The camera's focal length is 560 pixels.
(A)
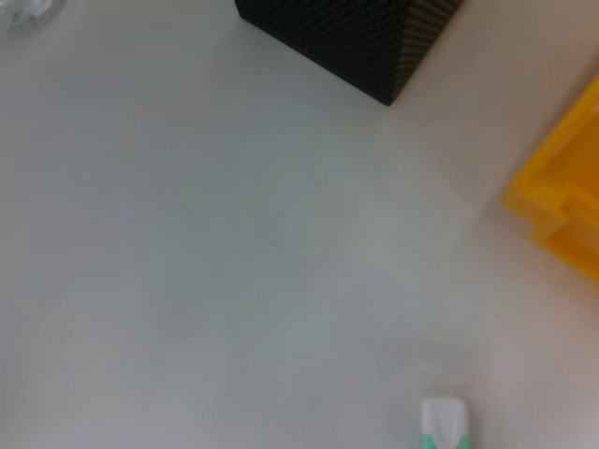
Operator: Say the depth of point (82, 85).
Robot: 228 mm
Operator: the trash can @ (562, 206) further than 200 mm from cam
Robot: nope
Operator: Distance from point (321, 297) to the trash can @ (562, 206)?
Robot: 91 mm
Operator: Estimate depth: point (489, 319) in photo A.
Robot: 200 mm
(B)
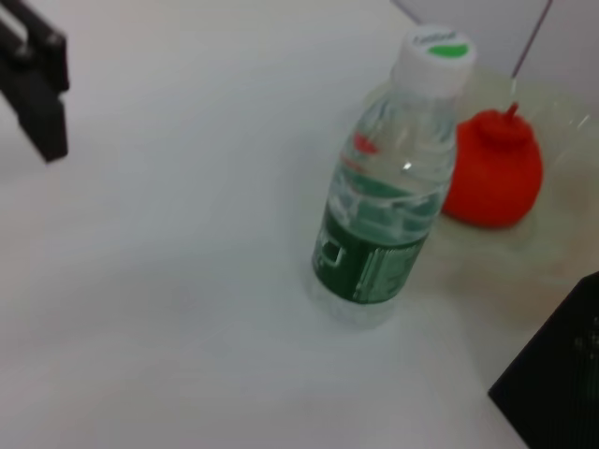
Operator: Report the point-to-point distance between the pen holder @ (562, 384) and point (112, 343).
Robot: 238 mm
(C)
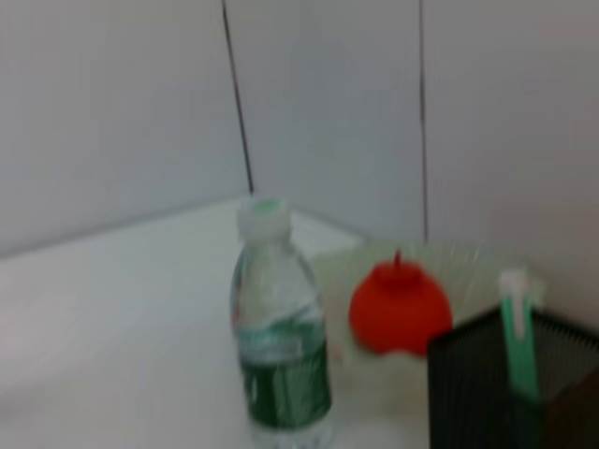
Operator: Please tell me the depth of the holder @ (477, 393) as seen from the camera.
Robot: 280 mm
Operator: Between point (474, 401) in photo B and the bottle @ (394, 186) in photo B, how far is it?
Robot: 146 mm
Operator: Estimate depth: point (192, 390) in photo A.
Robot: 204 mm
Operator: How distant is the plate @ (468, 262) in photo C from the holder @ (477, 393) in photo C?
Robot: 265 mm
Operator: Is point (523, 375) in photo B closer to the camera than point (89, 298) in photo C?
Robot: yep
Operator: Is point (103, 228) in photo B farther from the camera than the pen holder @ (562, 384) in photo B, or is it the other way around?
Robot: point (103, 228) in photo B
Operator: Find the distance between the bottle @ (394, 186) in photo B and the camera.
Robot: 271 mm
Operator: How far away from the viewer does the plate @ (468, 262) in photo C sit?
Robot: 532 mm
